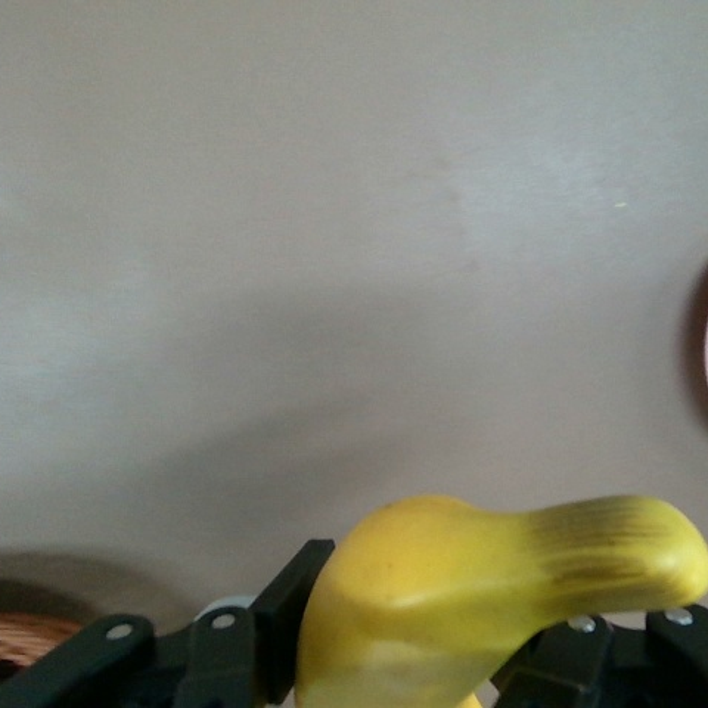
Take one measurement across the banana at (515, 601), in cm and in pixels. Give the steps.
True size ≈ 7.6 cm
Edges: (309, 601), (692, 601)
Apparent size = 692 - 309 = 383 px
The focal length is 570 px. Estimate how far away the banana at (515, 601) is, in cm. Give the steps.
Distance = focal length * true size / apparent size = 570 * 7.6 / 383 = 11.3 cm
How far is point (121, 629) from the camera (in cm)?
10.9
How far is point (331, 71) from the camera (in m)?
0.35
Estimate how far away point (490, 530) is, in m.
0.11
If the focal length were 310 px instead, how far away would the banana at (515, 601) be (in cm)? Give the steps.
Distance = focal length * true size / apparent size = 310 * 7.6 / 383 = 6.2 cm
